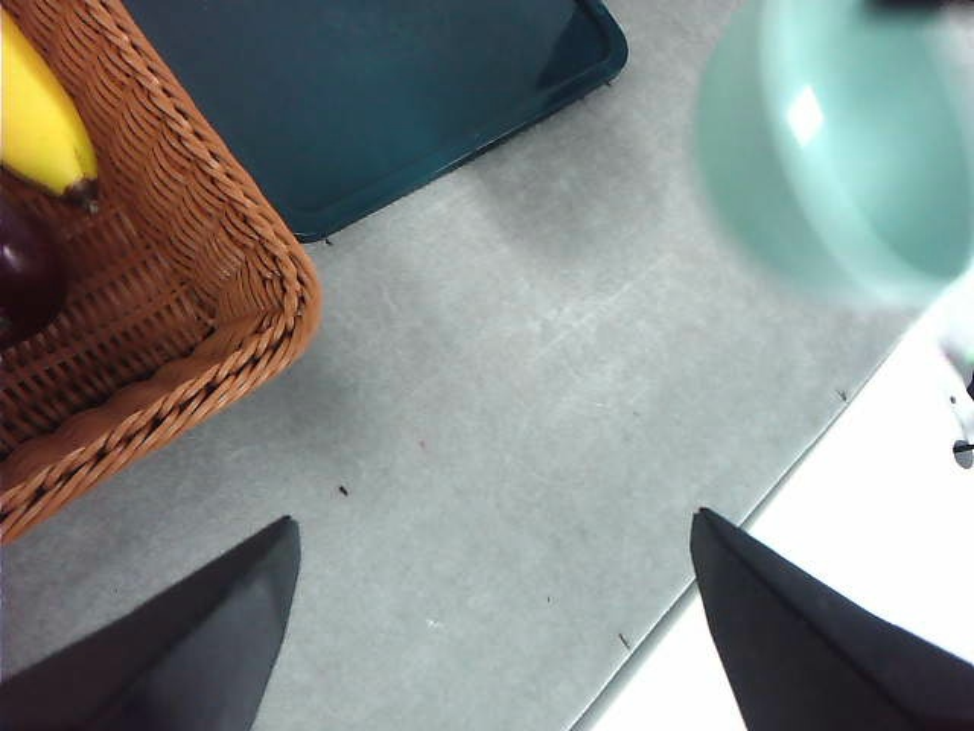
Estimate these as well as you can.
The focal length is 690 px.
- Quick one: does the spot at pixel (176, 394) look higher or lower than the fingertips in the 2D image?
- Higher.
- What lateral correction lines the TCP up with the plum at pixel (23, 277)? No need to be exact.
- 16 centimeters to the left.
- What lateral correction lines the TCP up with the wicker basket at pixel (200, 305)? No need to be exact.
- 13 centimeters to the left.
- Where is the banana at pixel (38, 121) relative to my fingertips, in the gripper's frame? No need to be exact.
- 17 centimeters to the left, 7 centimeters up and 17 centimeters forward.
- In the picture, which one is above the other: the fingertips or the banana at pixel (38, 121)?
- The banana at pixel (38, 121).
